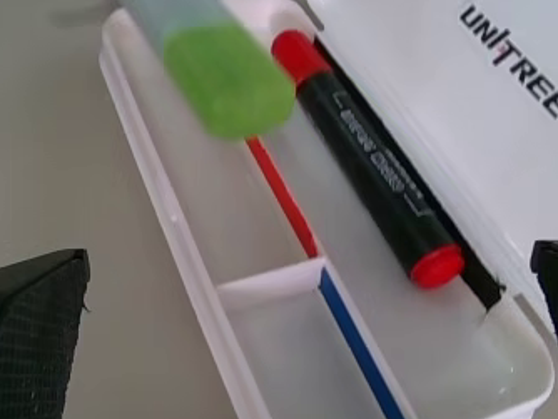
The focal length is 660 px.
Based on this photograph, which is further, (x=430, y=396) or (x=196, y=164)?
(x=196, y=164)

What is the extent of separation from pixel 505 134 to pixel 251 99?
0.302 feet

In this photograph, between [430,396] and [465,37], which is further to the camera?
[465,37]

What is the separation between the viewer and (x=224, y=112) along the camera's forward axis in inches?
7.03

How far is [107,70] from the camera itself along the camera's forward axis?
0.260 m

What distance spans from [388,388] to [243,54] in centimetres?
10.2

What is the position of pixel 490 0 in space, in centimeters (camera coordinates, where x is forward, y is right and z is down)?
(22.7, 7.2, -7.1)

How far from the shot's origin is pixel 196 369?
0.189m

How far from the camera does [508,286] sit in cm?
21.0

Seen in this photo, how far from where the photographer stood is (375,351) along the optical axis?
0.187m

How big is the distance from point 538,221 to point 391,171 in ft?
0.164

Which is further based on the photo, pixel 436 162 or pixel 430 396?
pixel 436 162

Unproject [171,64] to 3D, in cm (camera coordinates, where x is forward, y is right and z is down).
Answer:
(19.4, -3.2, -4.3)

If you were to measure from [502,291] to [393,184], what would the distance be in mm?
49

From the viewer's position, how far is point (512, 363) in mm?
199

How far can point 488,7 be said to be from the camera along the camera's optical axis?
227 mm

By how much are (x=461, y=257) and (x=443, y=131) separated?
52 mm

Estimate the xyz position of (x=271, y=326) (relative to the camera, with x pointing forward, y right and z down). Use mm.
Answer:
(197, -2, 35)

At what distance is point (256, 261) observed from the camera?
8.42 inches

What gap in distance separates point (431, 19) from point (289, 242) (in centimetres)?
10.0

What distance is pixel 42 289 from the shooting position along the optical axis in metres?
0.083
